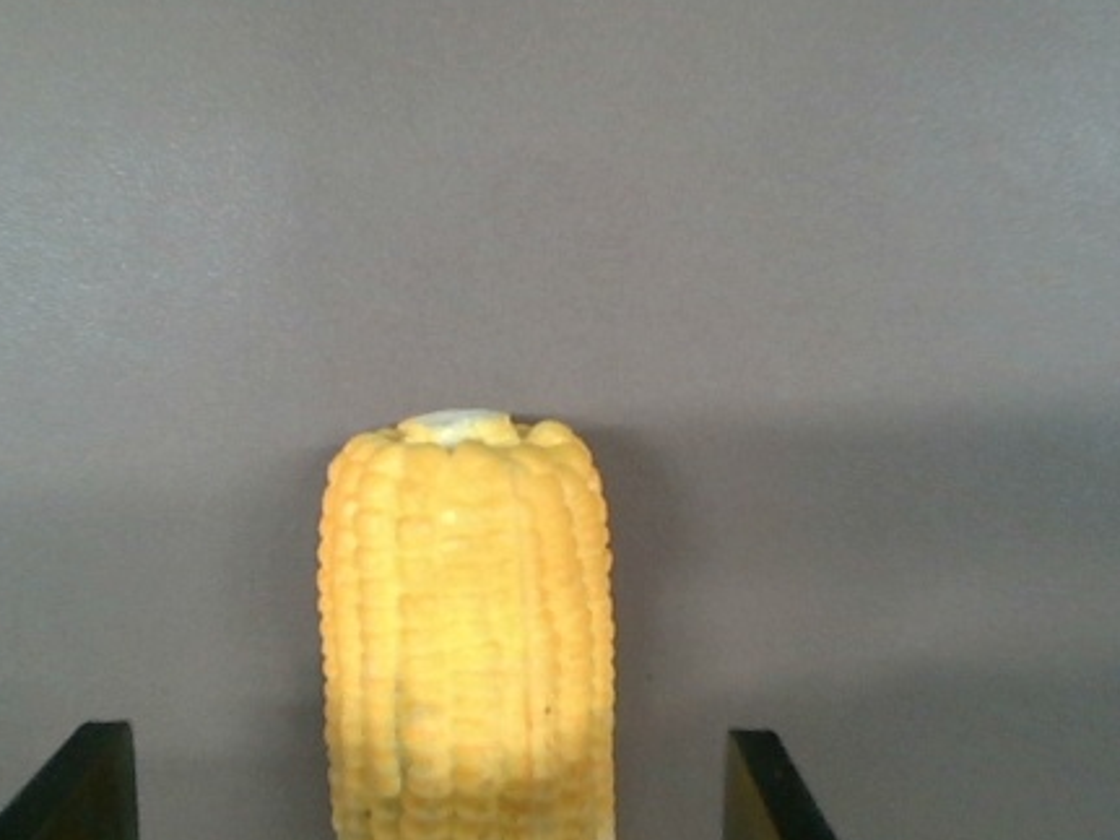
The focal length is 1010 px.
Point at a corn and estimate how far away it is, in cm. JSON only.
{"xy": [466, 615], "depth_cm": 15.9}
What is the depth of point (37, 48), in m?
0.20
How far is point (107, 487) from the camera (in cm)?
20.6
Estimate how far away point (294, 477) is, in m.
0.20
